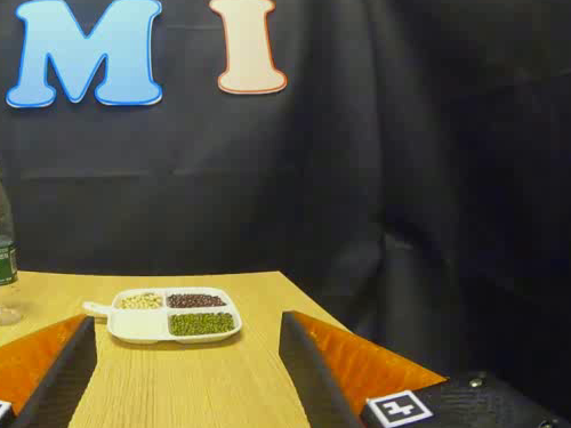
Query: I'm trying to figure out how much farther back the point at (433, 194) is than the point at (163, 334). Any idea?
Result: Approx. 437 millimetres
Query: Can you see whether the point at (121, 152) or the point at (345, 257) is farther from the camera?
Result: The point at (345, 257)
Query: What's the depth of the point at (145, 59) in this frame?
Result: Approx. 700 millimetres
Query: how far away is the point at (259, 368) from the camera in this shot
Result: Approx. 323 millimetres
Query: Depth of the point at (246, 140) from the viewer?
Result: Approx. 820 millimetres
